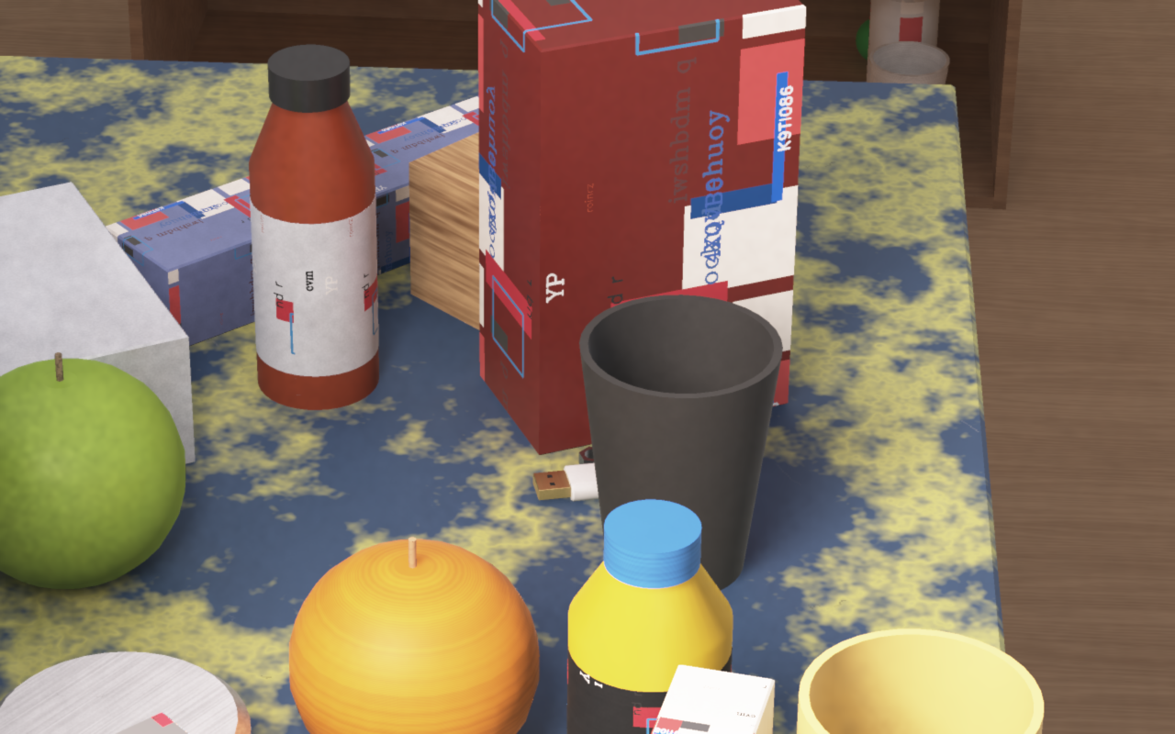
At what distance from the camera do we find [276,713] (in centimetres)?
122.4

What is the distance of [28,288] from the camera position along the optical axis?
4.448 ft

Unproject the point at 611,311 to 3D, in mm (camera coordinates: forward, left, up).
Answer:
(1278, -9, 19)

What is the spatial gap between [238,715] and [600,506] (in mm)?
179

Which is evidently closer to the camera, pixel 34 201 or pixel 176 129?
pixel 34 201

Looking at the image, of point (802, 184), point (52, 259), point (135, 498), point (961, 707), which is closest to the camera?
point (961, 707)

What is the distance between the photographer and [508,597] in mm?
1172

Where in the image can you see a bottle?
[643, 620]

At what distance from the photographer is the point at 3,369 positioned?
1306 millimetres

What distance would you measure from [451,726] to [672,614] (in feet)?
0.275

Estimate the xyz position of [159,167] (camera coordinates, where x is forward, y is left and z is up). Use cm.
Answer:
(155.7, 18.2, 8.5)

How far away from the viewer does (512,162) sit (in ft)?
4.356

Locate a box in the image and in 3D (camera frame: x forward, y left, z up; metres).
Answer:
(628, 179), at (1.317, -0.015, 0.068)

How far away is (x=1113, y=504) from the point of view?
2.756 meters

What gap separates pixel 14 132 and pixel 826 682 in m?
0.598

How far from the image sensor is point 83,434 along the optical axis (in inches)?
48.92

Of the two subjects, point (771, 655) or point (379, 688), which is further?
point (771, 655)

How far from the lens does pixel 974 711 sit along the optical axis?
1134 millimetres

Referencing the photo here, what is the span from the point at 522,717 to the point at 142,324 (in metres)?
0.248
